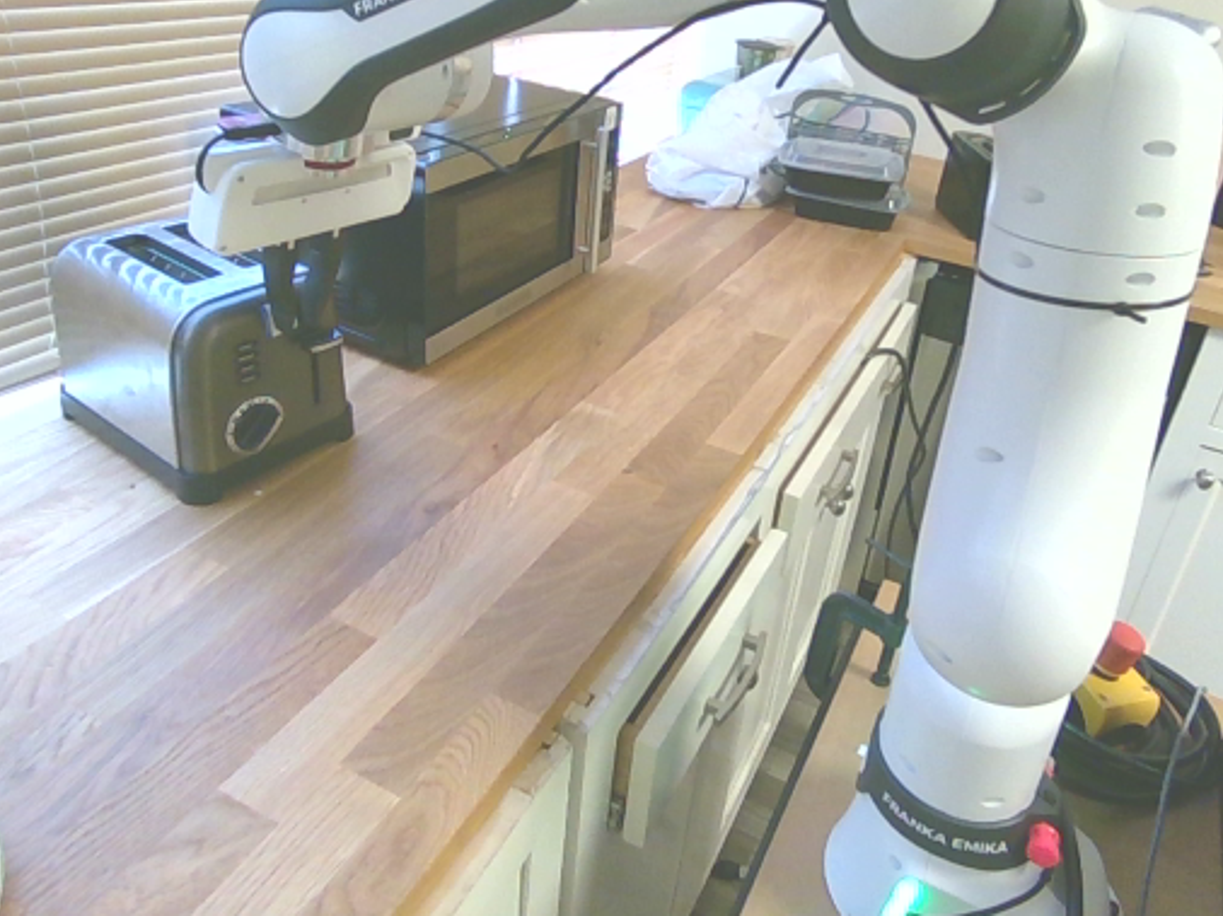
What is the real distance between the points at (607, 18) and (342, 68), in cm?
16.6
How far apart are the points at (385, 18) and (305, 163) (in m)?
0.229
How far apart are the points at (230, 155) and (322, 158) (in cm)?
6.5
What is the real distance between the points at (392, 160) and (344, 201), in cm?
5.8
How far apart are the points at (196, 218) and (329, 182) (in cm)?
10.8
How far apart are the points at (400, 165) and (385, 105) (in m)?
0.223
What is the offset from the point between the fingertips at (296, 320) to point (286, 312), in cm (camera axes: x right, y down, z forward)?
0.4, -0.6, -3.2
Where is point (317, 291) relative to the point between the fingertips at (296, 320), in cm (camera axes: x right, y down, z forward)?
2.1, -2.5, -0.6
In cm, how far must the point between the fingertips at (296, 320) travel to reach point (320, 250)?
7.1
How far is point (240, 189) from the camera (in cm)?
71.0
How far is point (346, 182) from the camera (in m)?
0.801
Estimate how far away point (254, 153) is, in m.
0.718
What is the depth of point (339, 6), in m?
0.568
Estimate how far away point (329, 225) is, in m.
0.806
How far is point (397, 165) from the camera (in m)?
0.839
